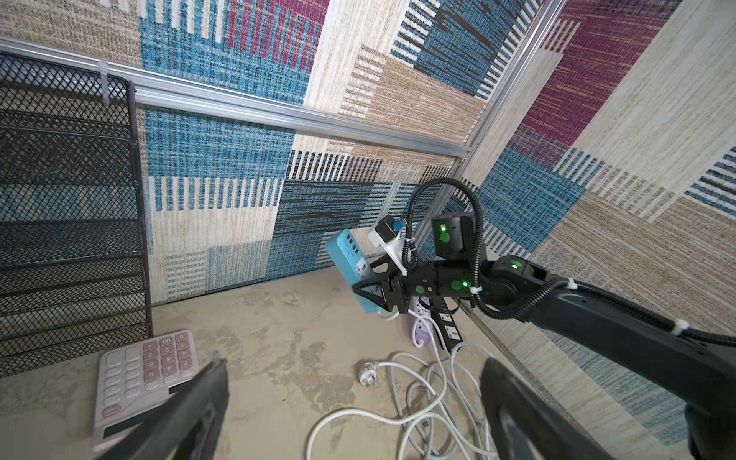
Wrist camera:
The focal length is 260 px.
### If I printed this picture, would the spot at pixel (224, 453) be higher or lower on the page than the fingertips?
lower

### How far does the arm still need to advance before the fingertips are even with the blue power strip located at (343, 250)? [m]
0.312 metres

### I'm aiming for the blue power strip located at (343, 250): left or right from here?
left

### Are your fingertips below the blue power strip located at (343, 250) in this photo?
yes

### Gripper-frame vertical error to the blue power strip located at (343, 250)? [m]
down 0.149 metres

